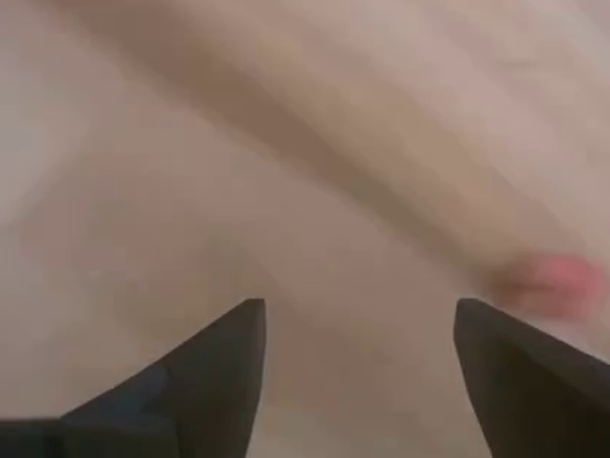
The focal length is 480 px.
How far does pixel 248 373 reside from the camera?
0.088 meters

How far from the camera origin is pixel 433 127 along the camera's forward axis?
18.5 cm

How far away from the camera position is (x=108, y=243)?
0.159 m

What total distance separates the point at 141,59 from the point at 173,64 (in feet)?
0.035

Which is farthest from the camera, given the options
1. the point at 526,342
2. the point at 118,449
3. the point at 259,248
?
the point at 259,248

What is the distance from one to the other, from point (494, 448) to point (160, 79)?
0.149 metres

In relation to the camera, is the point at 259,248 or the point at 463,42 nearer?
the point at 259,248

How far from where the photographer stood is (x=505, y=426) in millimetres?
83

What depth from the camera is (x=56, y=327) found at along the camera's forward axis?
0.154 m

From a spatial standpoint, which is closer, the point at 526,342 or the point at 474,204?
the point at 526,342

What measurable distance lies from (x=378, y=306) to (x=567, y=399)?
110 millimetres

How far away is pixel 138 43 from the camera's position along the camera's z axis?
16.6 cm

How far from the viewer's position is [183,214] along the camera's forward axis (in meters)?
0.164

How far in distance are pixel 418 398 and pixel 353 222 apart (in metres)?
0.070

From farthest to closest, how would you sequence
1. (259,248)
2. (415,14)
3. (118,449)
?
(415,14) > (259,248) > (118,449)

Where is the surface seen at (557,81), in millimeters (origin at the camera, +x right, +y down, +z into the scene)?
(108, -63, 200)

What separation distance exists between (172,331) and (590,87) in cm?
19.9

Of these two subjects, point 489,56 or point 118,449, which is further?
point 489,56

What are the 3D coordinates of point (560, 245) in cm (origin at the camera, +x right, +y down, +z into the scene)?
(10.6, 0.7, 19.3)

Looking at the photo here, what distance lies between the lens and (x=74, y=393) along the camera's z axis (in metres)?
0.154

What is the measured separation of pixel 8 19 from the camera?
0.159 m

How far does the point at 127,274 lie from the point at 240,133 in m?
0.061

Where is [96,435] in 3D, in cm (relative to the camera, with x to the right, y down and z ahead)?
(-1.7, 1.7, 4.0)
